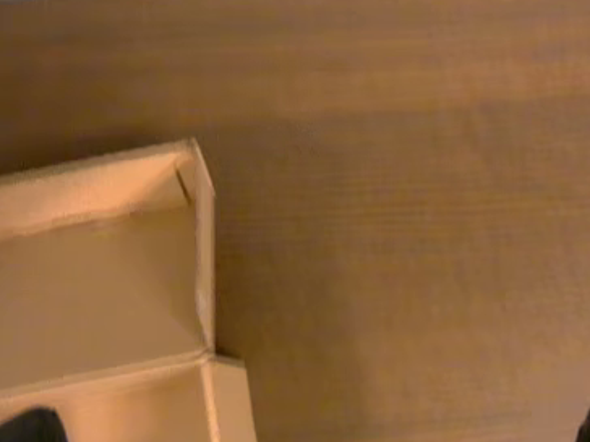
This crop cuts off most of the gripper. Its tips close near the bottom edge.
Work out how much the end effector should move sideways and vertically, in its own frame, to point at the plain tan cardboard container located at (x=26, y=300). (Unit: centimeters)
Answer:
Left: 18.6 cm; down: 10.2 cm.
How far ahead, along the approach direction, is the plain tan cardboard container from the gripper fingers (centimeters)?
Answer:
~20.7 cm.
